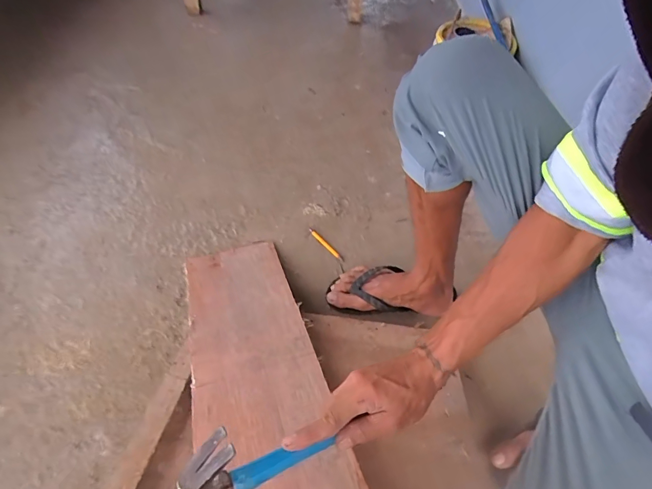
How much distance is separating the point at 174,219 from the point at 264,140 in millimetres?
316

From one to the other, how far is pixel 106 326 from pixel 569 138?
75.6cm

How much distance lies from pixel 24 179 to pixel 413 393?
0.960 meters

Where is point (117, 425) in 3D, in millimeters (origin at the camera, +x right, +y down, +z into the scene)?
(-327, 284, 622)

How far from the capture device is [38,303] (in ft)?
2.415

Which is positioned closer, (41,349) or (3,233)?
(41,349)

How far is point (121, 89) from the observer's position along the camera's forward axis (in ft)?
3.582

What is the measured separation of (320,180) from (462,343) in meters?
0.638

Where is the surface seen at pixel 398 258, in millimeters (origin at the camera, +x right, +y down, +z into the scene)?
(151, 28, 826)

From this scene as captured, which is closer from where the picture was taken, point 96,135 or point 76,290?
point 76,290

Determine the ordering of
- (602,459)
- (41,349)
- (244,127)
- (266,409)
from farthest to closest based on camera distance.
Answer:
(244,127) → (41,349) → (266,409) → (602,459)

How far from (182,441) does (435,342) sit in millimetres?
367

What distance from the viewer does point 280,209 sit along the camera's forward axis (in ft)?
2.957

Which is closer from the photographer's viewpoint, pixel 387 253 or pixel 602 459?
pixel 602 459

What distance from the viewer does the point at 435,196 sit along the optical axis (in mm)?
526

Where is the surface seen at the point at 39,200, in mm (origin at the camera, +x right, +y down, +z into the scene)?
(-630, -96, 871)

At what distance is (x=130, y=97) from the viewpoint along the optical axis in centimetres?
106.7

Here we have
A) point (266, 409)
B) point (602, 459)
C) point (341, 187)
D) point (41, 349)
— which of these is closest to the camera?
point (602, 459)

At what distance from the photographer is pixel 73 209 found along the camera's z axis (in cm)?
86.5

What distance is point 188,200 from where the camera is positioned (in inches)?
35.32

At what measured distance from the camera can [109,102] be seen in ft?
3.468

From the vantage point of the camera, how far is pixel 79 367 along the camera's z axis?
2.196 ft

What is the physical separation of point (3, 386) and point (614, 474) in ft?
2.725
